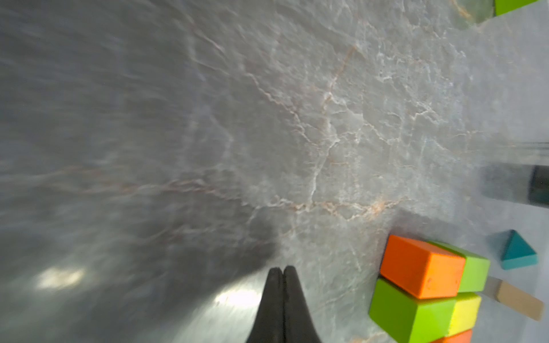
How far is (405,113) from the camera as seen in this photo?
0.474ft

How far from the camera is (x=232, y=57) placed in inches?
3.32

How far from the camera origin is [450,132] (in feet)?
0.588

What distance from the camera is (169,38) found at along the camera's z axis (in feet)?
0.241

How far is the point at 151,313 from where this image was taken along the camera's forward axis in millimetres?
81

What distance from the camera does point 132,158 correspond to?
72 mm

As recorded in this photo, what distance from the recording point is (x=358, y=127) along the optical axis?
124mm

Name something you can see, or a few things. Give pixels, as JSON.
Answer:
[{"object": "tan block", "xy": [518, 300]}, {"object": "teal triangle", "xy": [518, 252]}]

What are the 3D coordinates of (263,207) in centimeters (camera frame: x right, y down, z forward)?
(-0.7, 1.8, 9.9)

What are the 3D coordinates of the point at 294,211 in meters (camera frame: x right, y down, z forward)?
(0.010, 0.022, 0.108)

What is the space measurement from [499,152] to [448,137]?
140 millimetres

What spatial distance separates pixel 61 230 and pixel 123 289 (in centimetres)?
3.0

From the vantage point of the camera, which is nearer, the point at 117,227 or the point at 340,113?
the point at 117,227

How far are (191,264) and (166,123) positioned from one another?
5.8 centimetres

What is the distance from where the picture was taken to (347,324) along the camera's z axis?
0.140m

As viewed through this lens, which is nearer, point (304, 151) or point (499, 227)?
point (304, 151)

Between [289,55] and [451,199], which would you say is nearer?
[289,55]
